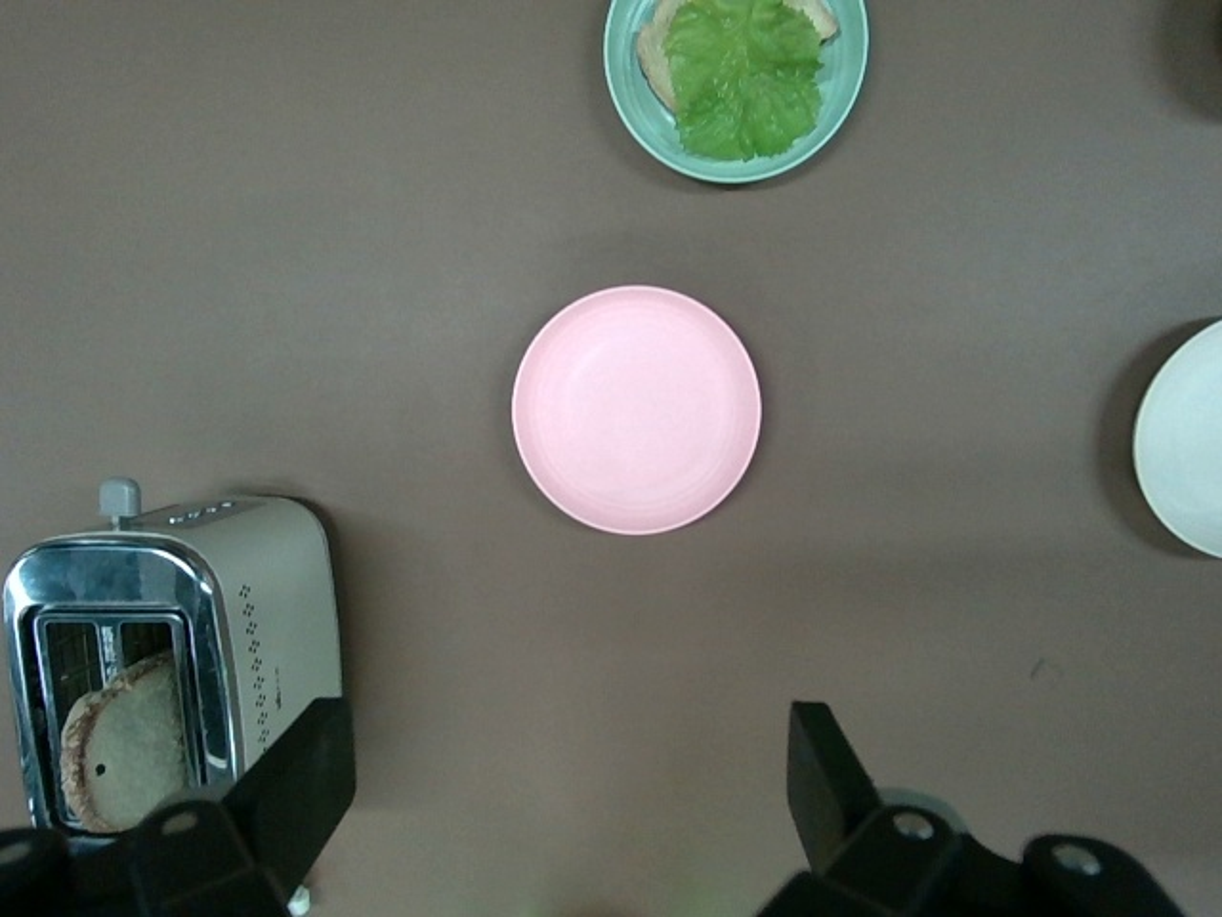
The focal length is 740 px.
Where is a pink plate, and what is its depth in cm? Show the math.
Location: (634, 390)
Edge pixels: (512, 410), (760, 410)
Size in the image = 760 - 512 = 248 px
True size ~ 20.1 cm
Depth = focal length * true size / size in the image = 740 * 20.1 / 248 = 60.0 cm
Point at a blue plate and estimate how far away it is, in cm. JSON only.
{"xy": [646, 119], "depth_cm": 58.0}
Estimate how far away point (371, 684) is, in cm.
66.7
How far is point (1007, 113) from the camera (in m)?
0.571
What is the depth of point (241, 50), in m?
0.599
